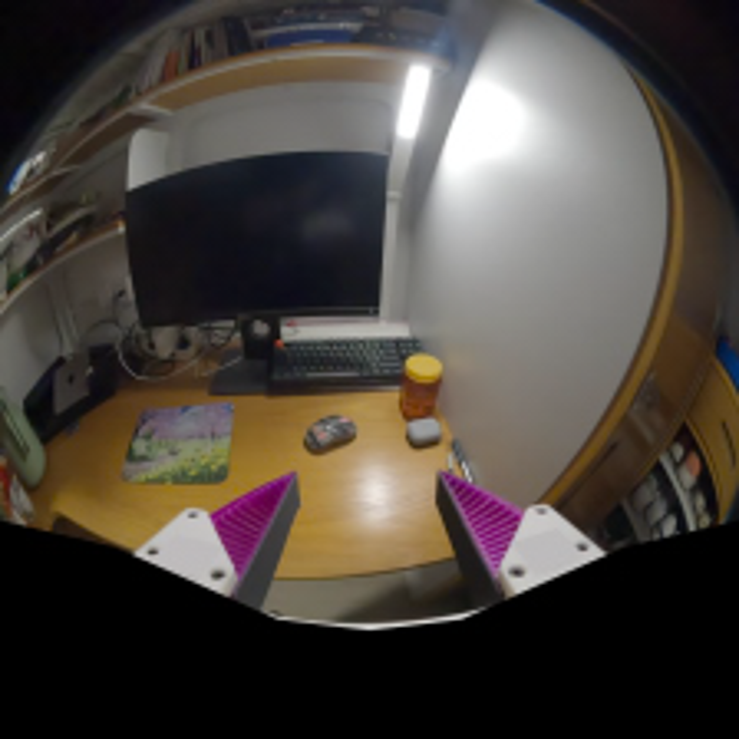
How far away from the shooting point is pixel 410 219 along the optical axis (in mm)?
719

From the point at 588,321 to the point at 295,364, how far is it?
57.6 cm

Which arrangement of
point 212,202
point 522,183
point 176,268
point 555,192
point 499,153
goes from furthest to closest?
1. point 176,268
2. point 212,202
3. point 499,153
4. point 522,183
5. point 555,192

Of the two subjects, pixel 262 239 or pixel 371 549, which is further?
pixel 262 239

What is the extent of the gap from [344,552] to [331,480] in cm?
13.9

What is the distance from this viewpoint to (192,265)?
0.47m

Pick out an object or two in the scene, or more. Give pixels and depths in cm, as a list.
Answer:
- keyboard [344,357]: 67.8 cm
- patterned mouse mat [186,443]: 49.1 cm
- wooden desk [348,496]: 45.6 cm
- large dark monitor [258,235]: 46.9 cm
- orange jar [420,387]: 57.2 cm
- small grey mouse [328,433]: 52.7 cm

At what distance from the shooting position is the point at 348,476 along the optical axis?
49.1 centimetres

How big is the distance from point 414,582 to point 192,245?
4.888 ft

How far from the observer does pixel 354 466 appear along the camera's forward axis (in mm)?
509

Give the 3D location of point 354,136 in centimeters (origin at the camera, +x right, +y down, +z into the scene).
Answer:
(-3.9, -59.5, 56.1)

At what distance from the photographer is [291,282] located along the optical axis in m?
0.53

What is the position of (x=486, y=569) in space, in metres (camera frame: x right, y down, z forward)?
(0.038, 0.066, 0.071)

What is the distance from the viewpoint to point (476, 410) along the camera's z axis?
485mm

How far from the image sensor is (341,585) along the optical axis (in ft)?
3.51

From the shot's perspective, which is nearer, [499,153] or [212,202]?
[499,153]

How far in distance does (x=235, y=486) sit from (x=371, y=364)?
0.40 metres

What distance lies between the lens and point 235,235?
459 mm
